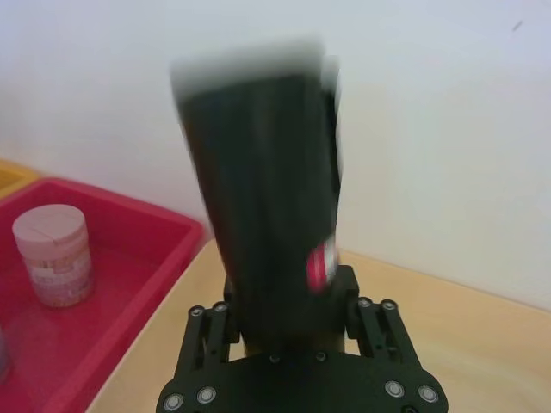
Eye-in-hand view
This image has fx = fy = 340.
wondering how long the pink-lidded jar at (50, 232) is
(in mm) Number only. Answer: 88
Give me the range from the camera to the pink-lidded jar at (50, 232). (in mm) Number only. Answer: 259
